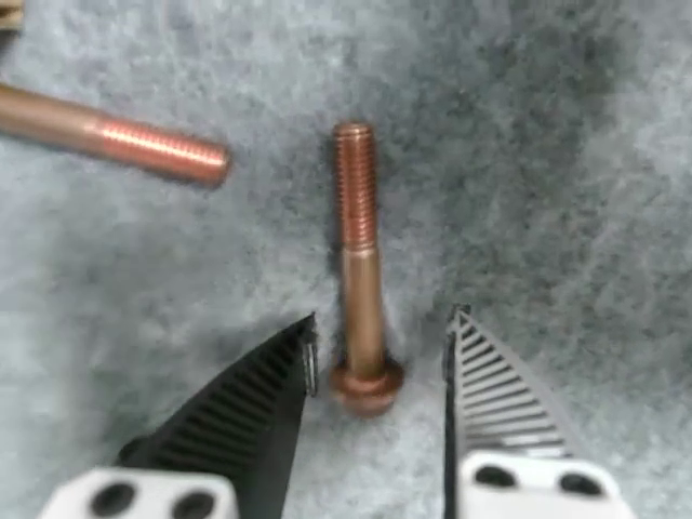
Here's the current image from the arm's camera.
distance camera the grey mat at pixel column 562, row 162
That's 11.7 cm.
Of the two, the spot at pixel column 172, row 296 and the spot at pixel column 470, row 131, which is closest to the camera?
Should be the spot at pixel column 470, row 131.
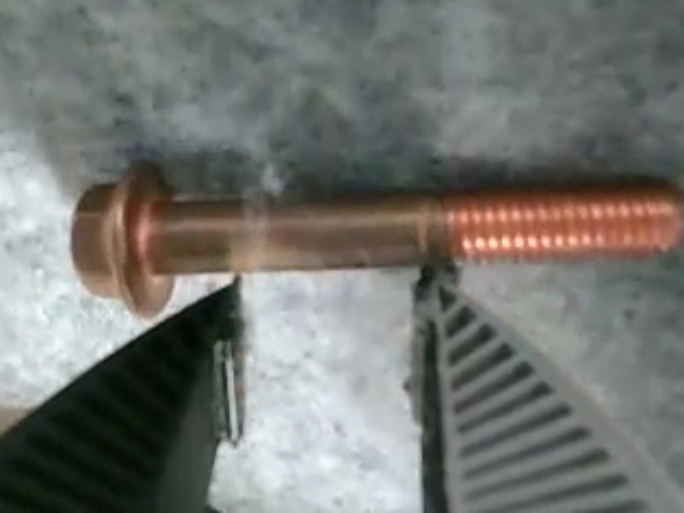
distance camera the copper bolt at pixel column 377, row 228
That's 12.2 cm.
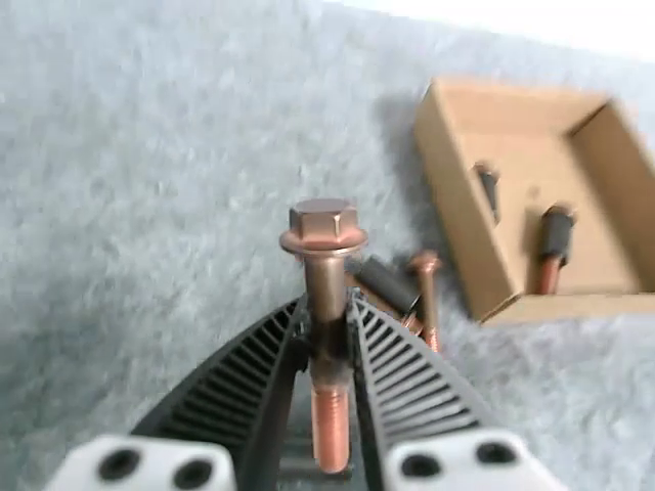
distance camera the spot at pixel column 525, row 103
That's 32.0 cm.
